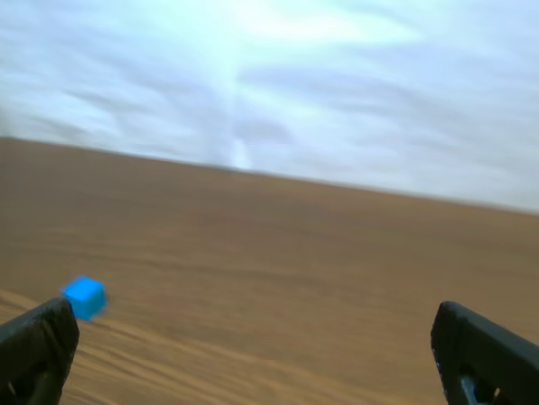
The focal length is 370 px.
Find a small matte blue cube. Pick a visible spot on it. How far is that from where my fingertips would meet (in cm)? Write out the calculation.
Where the fingertips would meet: at (253, 319), depth ≈ 9.9 cm
Small matte blue cube: at (85, 296), depth ≈ 34.0 cm
Forward = object depth − fingertip depth = 34.0 − 9.9 = 24.1 cm
Right of the fingertips ≈ -15.5 cm
Down from the fingertips ≈ 5.3 cm
Straight-line distance = √(forward² + right² + down²) = √(24.1² + (-15.5)² + 5.3²) = 29.1 cm
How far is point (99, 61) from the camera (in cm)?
64.8
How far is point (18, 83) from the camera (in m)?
0.720
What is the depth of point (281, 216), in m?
0.525
